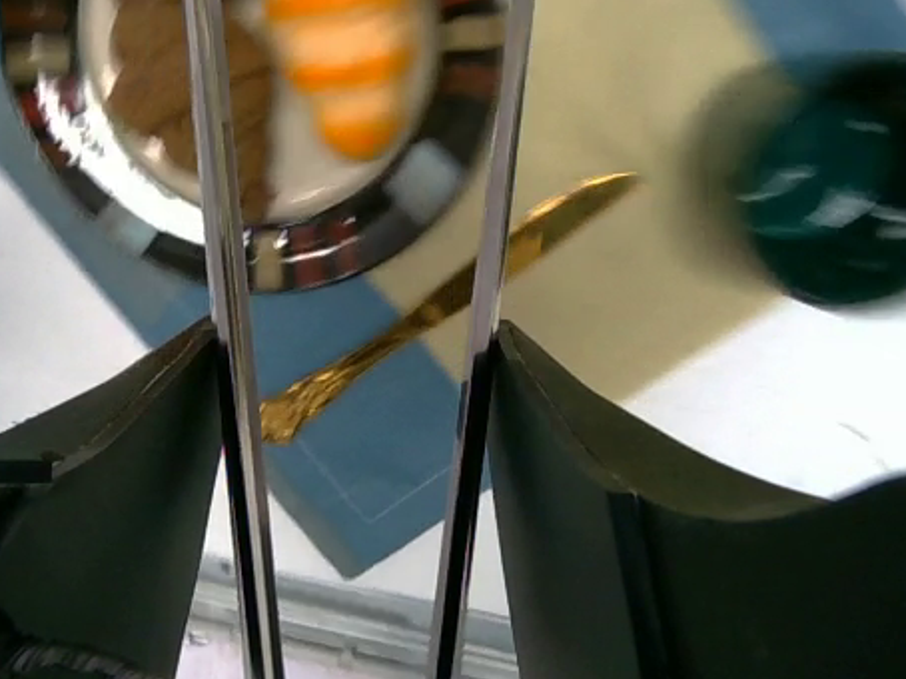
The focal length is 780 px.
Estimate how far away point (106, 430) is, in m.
0.09
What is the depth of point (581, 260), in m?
0.36
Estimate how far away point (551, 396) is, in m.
0.10
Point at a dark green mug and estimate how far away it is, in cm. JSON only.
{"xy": [849, 168], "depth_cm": 31.3}
